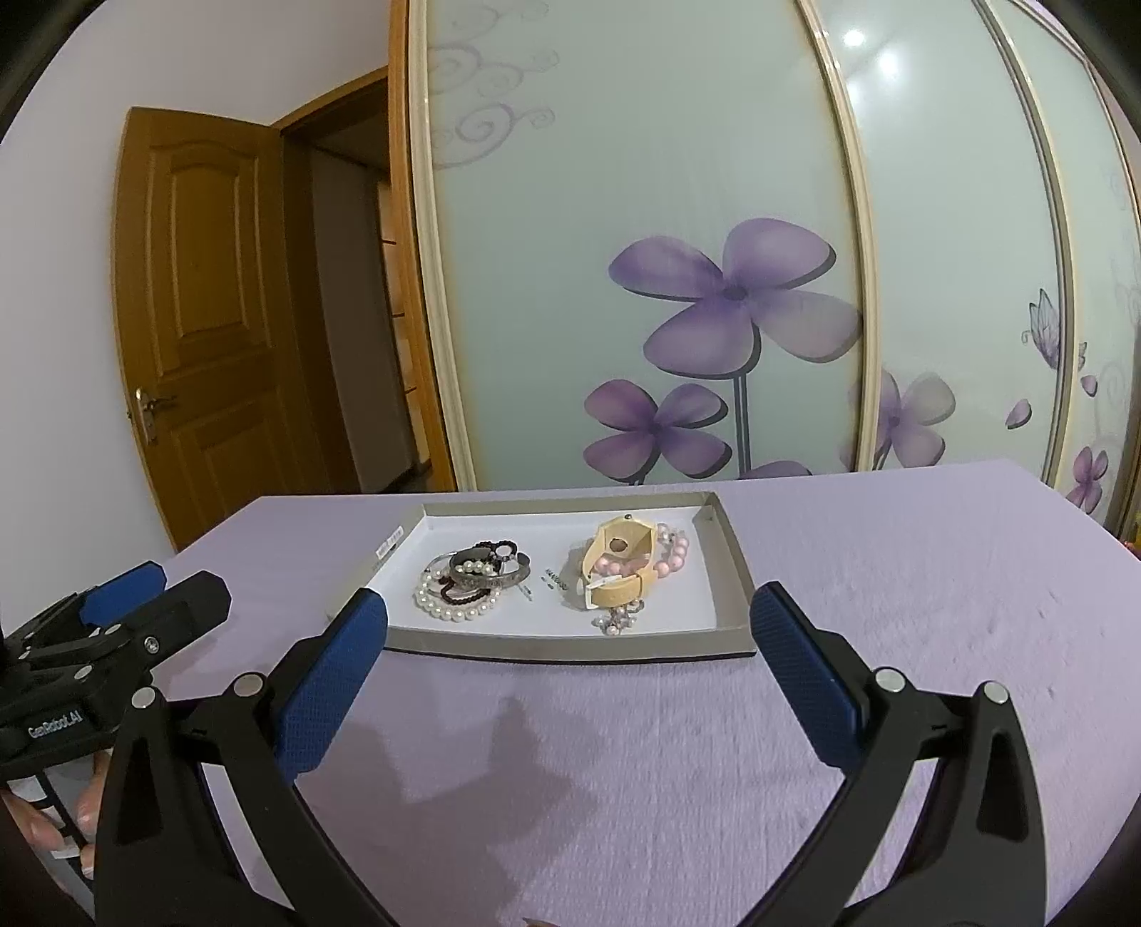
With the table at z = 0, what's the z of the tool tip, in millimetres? 126
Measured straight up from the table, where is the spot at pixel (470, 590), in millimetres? 0
